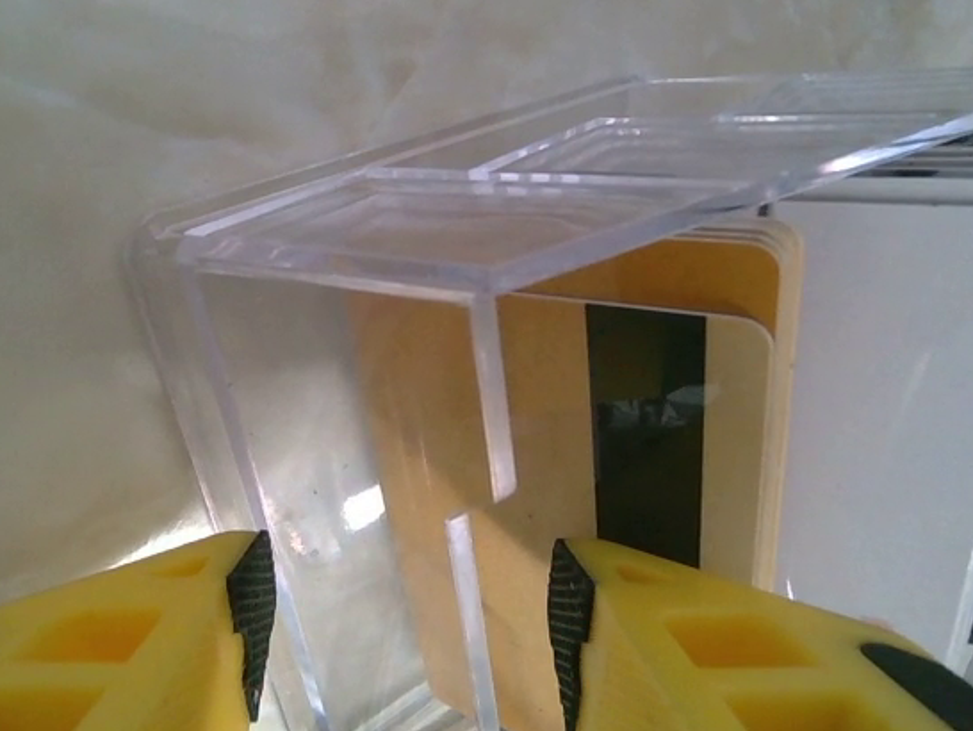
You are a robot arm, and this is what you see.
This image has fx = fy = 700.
Compute the distance from the fingertips to the orange-yellow card located at (736, 416). In cm, please.
=> 4.5 cm
